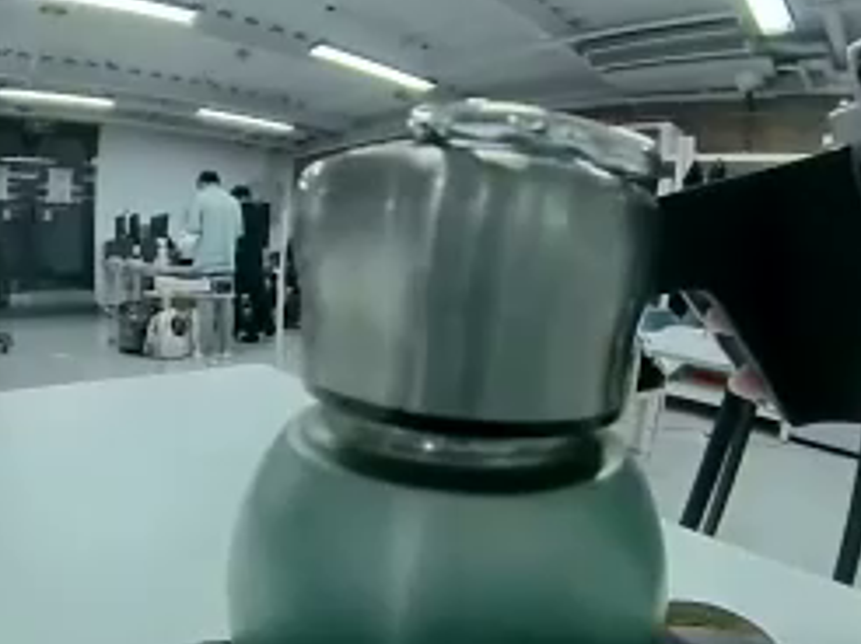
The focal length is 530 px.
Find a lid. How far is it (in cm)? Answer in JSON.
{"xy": [477, 257], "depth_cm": 6.6}
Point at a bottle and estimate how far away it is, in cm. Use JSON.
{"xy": [446, 544], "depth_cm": 7.2}
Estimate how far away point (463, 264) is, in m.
0.07
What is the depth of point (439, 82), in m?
4.73
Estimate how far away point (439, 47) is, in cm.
420.2
